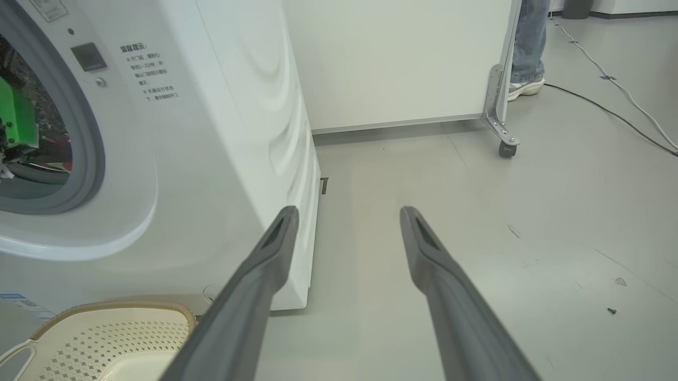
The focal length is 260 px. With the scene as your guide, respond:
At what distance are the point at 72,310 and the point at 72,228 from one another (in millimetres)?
147

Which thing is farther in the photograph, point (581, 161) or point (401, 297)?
point (581, 161)

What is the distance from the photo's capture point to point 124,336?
0.438 m

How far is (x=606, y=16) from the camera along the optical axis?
1810 mm

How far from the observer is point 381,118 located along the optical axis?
2.772ft

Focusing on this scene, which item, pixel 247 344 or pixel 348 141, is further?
pixel 348 141

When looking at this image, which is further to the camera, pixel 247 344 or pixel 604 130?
pixel 604 130

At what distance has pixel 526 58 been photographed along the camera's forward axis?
0.944m

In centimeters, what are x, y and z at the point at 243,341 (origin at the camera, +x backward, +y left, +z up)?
(-6.1, 2.2, -3.1)

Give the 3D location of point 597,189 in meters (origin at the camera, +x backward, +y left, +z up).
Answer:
(-0.630, -0.652, 0.045)

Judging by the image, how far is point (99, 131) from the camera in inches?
10.07

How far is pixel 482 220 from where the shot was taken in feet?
2.012

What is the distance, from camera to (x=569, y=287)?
1.527ft

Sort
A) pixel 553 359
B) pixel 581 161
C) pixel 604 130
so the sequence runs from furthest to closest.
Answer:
pixel 604 130, pixel 581 161, pixel 553 359

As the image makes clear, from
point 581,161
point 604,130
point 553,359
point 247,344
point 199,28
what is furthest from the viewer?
point 604,130

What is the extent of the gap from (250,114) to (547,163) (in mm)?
817

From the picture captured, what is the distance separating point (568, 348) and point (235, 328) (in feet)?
1.792

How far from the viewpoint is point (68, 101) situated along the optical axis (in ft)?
0.756

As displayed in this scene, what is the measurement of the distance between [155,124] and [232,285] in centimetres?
23.0

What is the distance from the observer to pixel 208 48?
229 mm

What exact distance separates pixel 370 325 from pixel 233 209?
1.044ft

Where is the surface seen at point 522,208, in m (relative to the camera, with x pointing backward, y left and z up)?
(-0.623, -0.446, -0.001)

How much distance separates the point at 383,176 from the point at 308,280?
41.5cm
